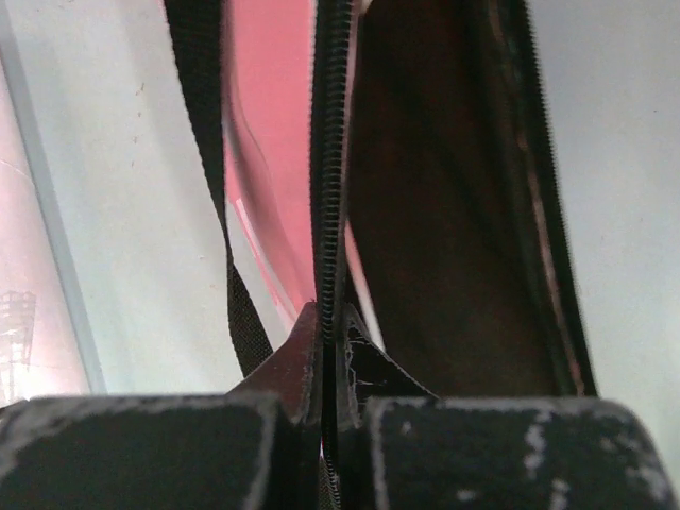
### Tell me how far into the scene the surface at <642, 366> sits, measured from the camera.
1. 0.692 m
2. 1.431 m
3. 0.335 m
3. 0.335 m

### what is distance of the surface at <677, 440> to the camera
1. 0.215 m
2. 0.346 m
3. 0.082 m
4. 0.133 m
2. 0.346 m

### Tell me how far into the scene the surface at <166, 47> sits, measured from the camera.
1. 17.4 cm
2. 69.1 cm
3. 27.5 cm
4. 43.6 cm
3. 27.5 cm

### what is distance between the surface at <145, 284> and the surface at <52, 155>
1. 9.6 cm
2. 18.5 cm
1. 9.6 cm

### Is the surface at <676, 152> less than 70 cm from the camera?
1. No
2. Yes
2. Yes

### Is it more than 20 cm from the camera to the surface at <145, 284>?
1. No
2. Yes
2. Yes

